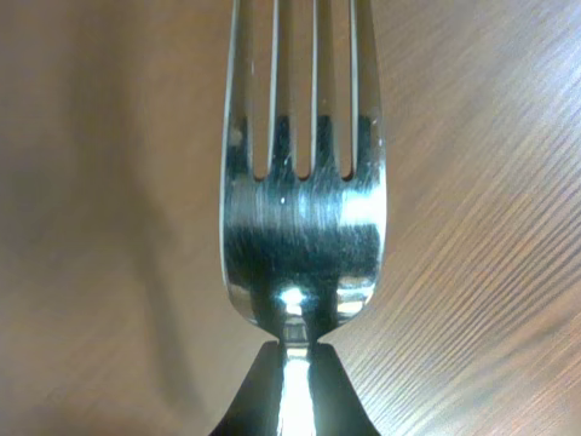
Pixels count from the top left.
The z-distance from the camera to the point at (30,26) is 12.9 cm.
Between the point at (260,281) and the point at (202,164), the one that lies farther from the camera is the point at (202,164).
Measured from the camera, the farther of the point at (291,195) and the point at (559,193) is the point at (559,193).
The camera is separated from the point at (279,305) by 9.0 cm.
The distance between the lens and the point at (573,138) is 13.2 cm.
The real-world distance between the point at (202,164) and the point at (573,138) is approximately 13.0 cm.
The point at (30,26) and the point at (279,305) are 12.4 cm apart.
